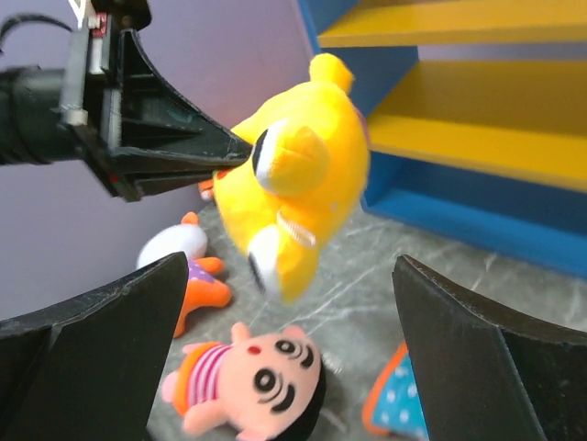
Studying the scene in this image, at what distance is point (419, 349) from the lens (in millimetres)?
115

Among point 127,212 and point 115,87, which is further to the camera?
point 127,212

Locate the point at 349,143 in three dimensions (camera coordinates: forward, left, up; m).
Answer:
(0.200, -0.028, 0.041)

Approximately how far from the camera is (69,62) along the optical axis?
20.3 cm

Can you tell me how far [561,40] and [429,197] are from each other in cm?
29.6

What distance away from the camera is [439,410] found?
0.099 meters

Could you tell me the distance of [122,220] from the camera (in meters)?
0.661

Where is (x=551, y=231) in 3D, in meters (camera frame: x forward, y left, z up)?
(0.428, -0.302, -0.015)

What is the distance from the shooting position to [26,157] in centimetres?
21.7

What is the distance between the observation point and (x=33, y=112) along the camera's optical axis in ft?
0.671

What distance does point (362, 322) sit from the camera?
44.3 cm

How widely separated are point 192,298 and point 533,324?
0.476m

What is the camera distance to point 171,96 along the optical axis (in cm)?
23.2

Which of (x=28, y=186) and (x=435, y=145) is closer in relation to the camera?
(x=435, y=145)

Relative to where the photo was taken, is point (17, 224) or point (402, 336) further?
point (17, 224)

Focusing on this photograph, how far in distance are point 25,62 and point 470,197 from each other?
2.137 ft

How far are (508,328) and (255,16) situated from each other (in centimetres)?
78.6
